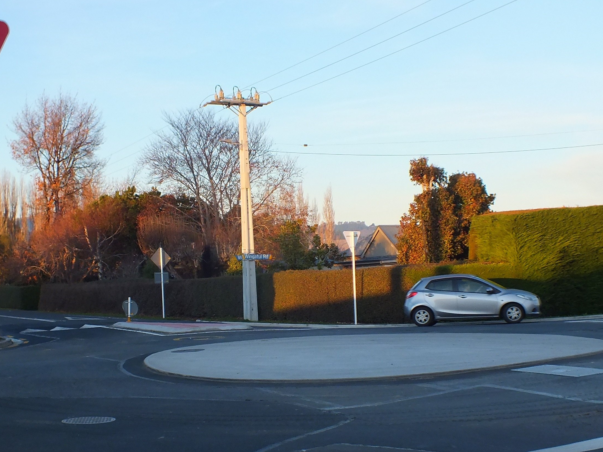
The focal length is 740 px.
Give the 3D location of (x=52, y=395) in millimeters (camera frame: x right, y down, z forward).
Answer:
(-4015, 2745, 11688)

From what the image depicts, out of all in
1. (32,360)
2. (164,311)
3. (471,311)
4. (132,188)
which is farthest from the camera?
(132,188)

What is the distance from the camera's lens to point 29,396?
1163cm

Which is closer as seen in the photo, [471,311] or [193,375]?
[193,375]

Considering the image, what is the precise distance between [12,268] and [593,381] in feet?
182

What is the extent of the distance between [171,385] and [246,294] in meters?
20.5

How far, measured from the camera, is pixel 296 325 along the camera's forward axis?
28.4 metres

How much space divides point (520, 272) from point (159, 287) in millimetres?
20065

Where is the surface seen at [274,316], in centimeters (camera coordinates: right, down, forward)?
(-117, 400, 3238)

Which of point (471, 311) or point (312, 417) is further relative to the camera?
point (471, 311)

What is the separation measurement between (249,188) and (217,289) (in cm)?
564

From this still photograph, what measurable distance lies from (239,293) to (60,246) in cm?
2337

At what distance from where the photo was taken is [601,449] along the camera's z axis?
718 centimetres

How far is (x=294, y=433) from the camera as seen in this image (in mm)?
8302

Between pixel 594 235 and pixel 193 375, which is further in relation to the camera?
pixel 594 235

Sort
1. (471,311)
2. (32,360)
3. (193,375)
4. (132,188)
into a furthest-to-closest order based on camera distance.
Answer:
(132,188)
(471,311)
(32,360)
(193,375)

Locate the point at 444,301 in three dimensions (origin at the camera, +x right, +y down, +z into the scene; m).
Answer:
(4.45, 2.38, 23.36)

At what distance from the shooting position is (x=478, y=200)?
3921cm

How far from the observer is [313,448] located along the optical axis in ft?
24.7

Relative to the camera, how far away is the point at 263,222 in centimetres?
5014

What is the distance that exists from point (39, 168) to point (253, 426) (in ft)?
178

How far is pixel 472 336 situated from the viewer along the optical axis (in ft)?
57.5

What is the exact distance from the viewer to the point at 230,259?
41.1 meters
